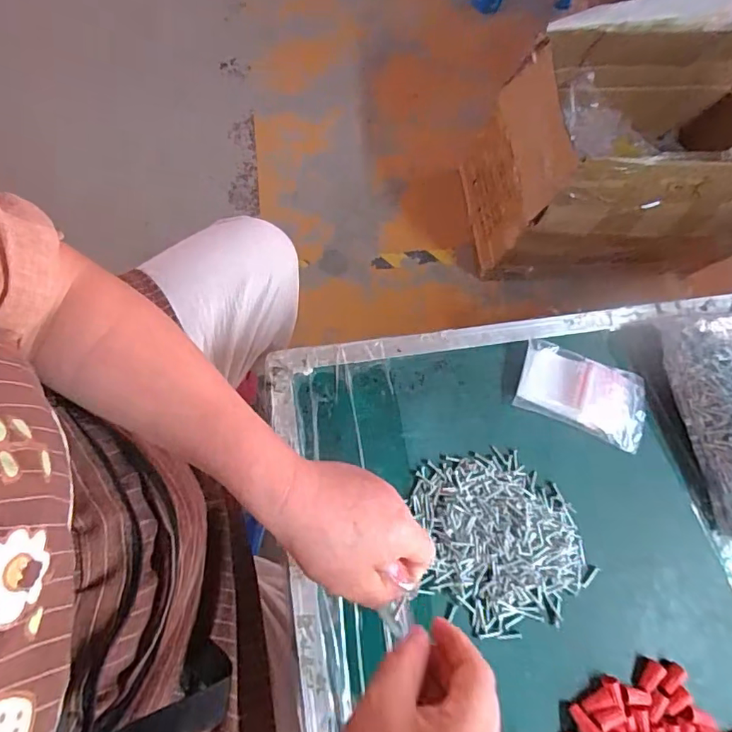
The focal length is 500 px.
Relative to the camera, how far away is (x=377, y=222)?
4.662 ft

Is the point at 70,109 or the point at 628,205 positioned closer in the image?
the point at 628,205

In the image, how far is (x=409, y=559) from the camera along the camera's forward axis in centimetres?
36.5

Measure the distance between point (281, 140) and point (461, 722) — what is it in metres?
1.487

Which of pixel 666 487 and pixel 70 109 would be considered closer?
pixel 666 487

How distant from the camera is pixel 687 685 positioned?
47.8 cm

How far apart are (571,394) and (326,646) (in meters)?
0.307

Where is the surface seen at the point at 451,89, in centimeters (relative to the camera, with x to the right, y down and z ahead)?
(26.7, -87.9, 148.5)

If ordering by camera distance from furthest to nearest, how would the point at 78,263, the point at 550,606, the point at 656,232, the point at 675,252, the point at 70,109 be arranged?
the point at 70,109
the point at 675,252
the point at 656,232
the point at 550,606
the point at 78,263

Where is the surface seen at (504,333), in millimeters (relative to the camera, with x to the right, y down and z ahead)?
(136, -39, 525)

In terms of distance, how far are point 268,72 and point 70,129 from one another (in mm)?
685

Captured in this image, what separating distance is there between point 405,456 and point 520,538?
4.39 inches

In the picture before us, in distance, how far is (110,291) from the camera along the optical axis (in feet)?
0.999

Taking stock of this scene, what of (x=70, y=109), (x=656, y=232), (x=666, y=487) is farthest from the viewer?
(x=70, y=109)

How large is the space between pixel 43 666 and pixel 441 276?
4.078ft

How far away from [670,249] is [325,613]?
1.185 metres

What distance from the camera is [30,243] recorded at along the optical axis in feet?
0.836

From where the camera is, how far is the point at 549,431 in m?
0.503

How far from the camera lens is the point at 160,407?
1.005ft

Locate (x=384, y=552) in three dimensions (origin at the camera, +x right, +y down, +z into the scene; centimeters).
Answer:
(0.8, 11.1, 33.9)

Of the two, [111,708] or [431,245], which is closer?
[111,708]

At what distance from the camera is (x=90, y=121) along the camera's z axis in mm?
1413

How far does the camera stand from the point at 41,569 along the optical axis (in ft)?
0.700
